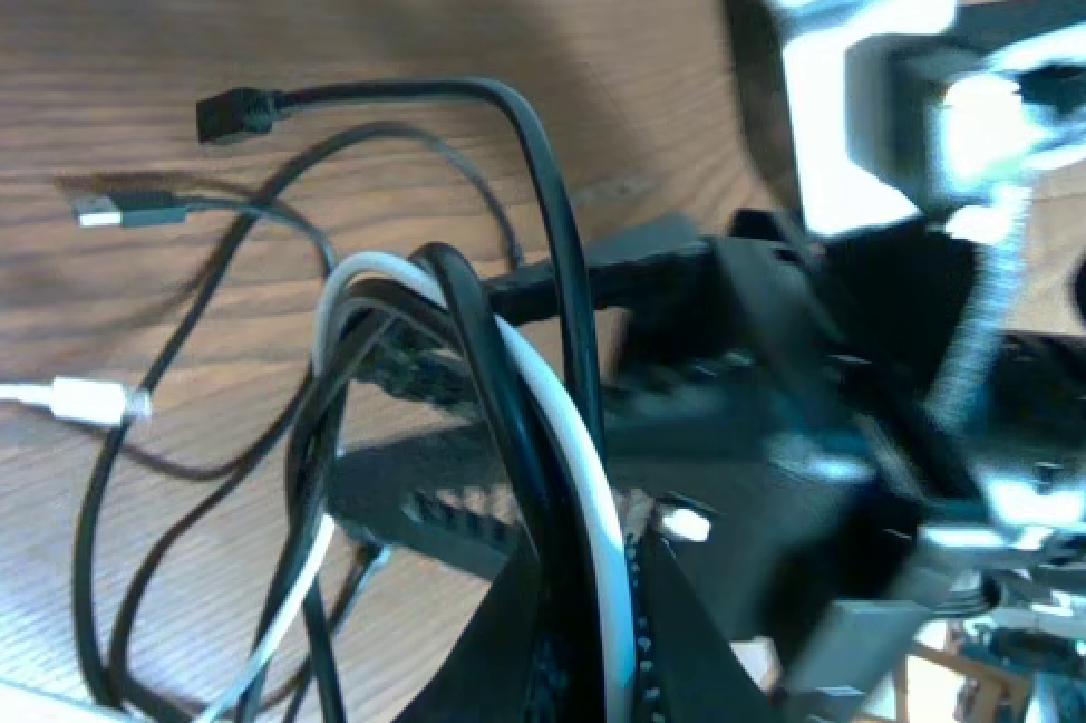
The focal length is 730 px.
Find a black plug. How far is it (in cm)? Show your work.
Pixel: (239, 110)
Endpoints: (196, 117), (276, 112)
Size in the image = sqrt((276 - 196)^2 + (117 - 112)^2) = 80 px
Actual size ≈ 3.1 cm
Depth = focal length * actual size / size in the image = 730 * 3.1 / 80 = 28.3 cm
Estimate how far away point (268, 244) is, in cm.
30.7
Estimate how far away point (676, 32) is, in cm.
55.4
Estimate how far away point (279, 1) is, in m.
0.317
